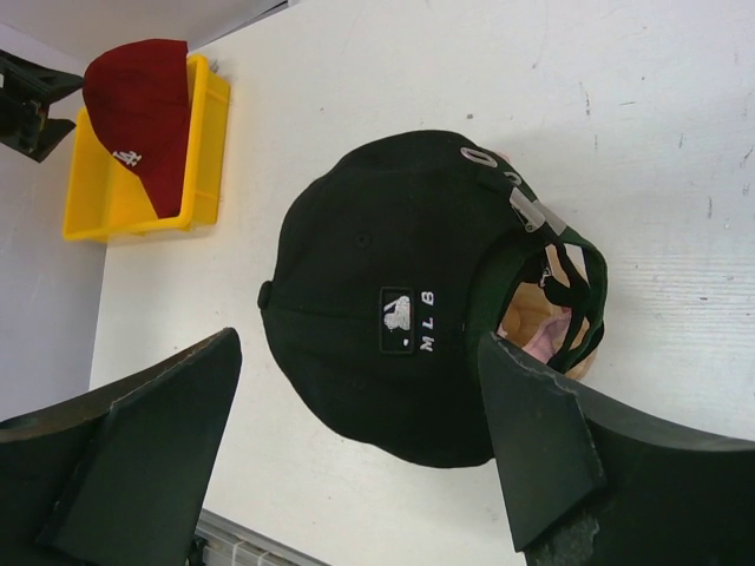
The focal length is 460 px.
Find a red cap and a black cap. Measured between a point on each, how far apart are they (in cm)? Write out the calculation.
Red cap: pixel (135, 83), depth: about 64.7 cm
Black cap: pixel (407, 248), depth: about 20.8 cm
Gap in the image plane: about 45.0 cm
Depth gap = 64.7 - 20.8 = 43.9 cm
Total distance = sqrt(gap in the image plane^2 + depth gap^2) = sqrt(45.0^2 + 43.9^2) = 62.9 cm
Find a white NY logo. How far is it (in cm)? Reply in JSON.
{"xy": [130, 158], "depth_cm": 67.0}
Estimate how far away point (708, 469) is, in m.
0.046
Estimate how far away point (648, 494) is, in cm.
5.7
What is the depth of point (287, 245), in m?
0.251
